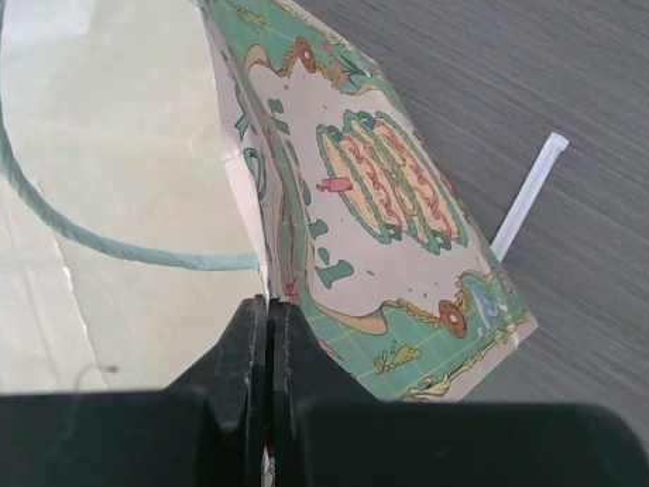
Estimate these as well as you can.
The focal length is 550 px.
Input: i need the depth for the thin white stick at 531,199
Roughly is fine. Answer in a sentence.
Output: The depth is 42 centimeters.
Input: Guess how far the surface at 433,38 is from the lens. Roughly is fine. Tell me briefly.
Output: 44 centimeters.
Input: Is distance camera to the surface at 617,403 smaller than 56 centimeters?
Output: yes
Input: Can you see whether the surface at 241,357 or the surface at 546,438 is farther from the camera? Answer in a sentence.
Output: It would be the surface at 241,357.
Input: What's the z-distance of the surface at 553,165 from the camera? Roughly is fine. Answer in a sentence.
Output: The camera is 42 centimeters from the surface at 553,165.
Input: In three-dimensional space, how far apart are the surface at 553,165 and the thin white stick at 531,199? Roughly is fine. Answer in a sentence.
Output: I'd say 3 centimeters.
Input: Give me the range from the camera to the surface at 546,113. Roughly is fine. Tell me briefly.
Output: Depth: 43 centimeters.
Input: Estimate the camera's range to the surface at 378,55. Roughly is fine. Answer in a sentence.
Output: The depth is 44 centimeters.
